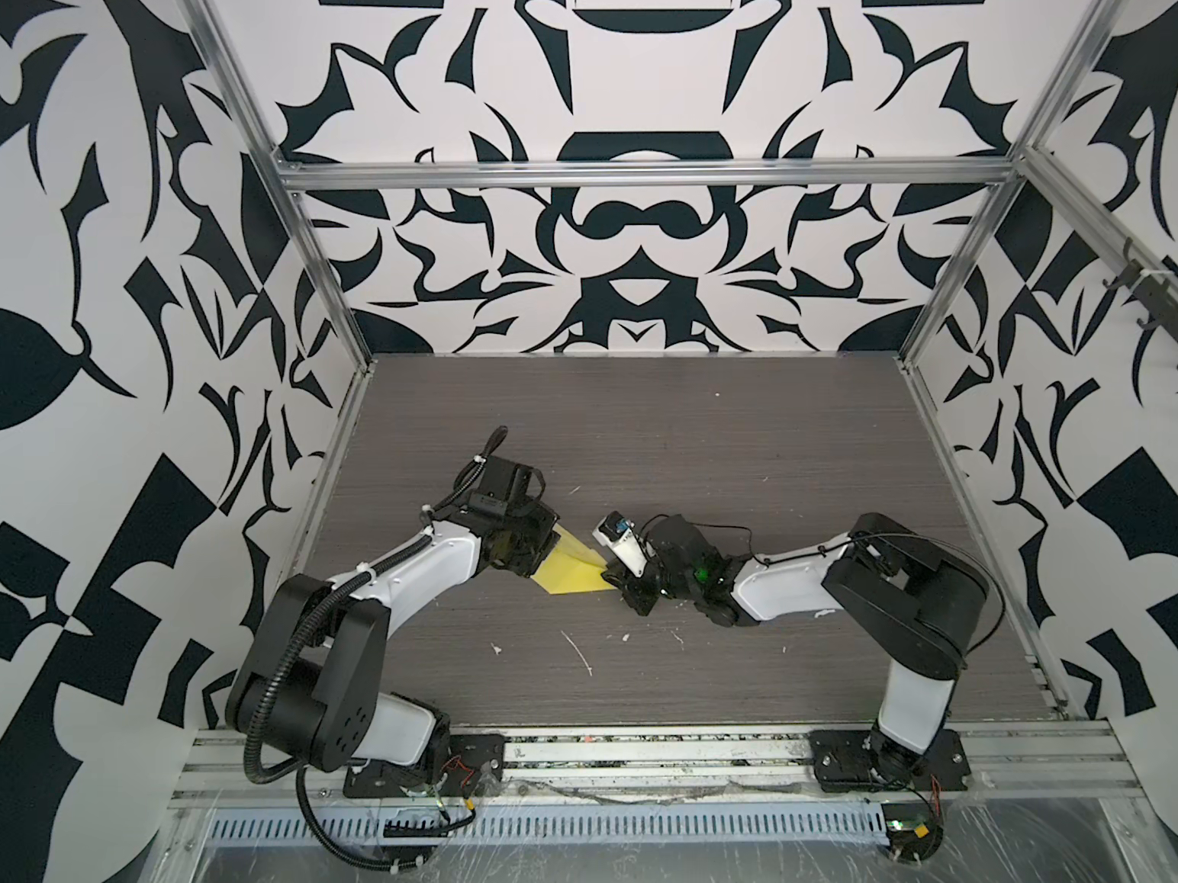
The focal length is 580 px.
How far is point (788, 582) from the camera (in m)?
0.603
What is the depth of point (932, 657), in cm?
47.8
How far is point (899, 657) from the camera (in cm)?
51.2
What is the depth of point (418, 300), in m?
1.179
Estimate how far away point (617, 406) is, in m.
1.187
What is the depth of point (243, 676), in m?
0.446
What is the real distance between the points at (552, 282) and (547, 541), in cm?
55.1
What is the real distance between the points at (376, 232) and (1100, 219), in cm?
113.3
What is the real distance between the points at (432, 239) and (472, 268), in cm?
9.1
